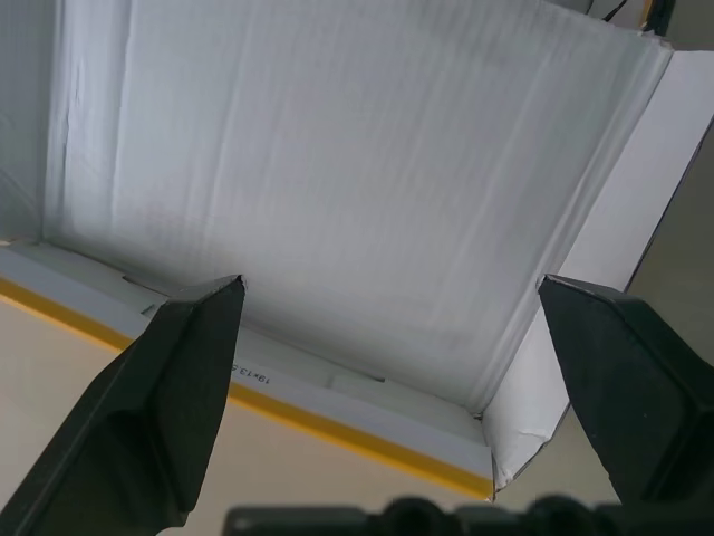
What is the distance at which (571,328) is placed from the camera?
8.8 centimetres

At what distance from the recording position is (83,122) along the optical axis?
0.184 m

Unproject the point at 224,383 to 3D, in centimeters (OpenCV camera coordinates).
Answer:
(-2.7, 2.3, 8.9)

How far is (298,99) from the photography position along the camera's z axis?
16.4cm

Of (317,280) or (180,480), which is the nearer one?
(180,480)

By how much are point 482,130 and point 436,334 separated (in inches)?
3.15

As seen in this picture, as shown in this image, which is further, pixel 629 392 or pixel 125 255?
pixel 125 255

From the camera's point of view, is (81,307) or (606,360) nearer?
(606,360)

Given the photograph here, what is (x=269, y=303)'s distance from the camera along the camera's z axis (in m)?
0.186

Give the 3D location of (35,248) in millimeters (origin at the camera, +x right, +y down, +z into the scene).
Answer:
(-142, -9, 192)

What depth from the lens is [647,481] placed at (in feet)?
0.214

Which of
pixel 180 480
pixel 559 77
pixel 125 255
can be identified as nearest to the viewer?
pixel 180 480

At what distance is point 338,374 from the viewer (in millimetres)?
182

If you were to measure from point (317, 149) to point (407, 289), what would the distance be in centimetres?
6.5

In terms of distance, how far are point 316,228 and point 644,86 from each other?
0.405ft

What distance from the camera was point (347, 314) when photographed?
0.181 metres

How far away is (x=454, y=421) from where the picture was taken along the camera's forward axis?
176 millimetres

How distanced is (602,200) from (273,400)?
137 mm

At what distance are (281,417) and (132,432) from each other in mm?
98

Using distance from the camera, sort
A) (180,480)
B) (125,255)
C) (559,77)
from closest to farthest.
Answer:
1. (180,480)
2. (559,77)
3. (125,255)

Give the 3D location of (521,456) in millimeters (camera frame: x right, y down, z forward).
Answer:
(58, 66, 154)

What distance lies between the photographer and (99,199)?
193 mm

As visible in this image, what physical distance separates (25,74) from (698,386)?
0.793 ft
